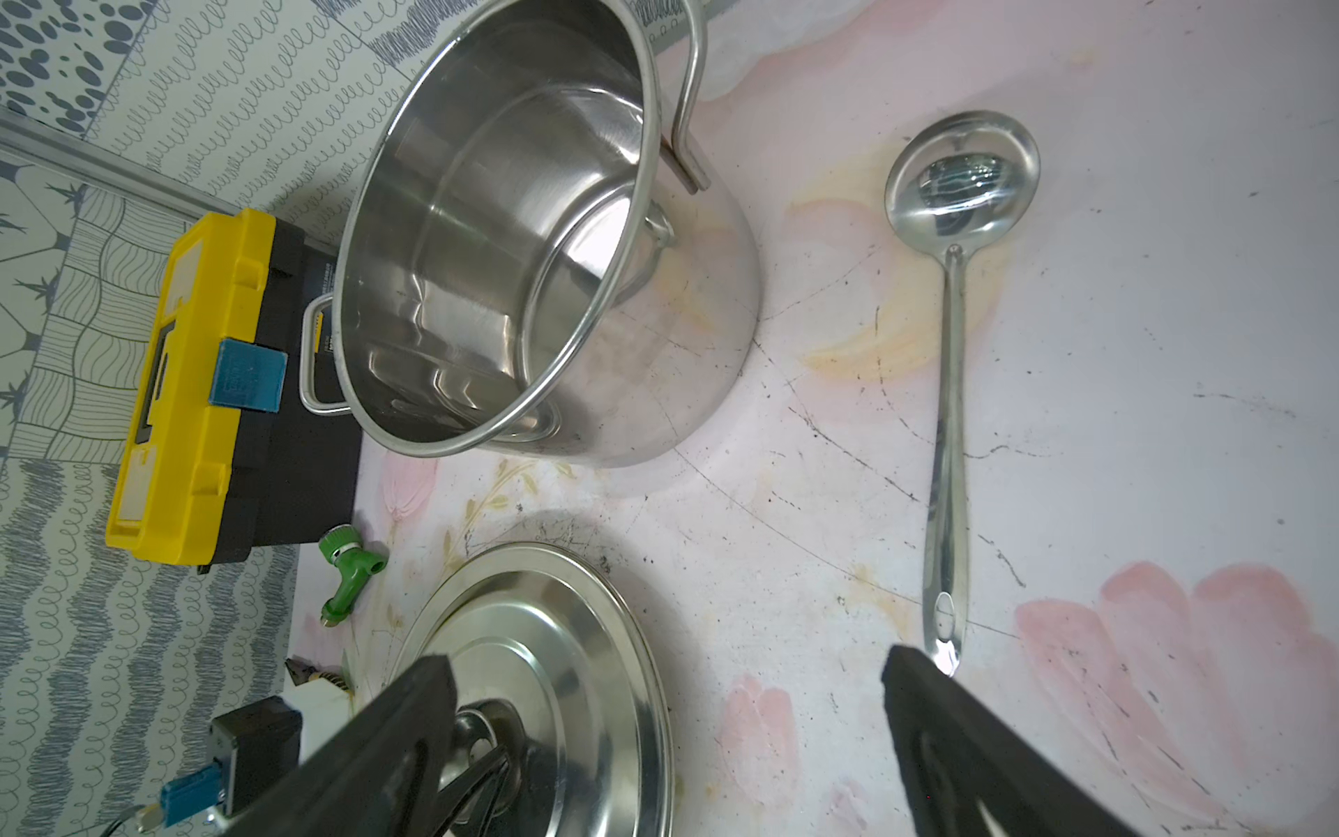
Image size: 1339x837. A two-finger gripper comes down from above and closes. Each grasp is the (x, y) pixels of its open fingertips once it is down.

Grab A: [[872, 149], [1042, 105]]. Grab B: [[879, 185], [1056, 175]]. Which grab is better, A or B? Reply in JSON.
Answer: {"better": "B", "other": "slips"}

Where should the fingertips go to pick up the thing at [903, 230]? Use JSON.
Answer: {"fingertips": [[875, 207], [1050, 160]]}

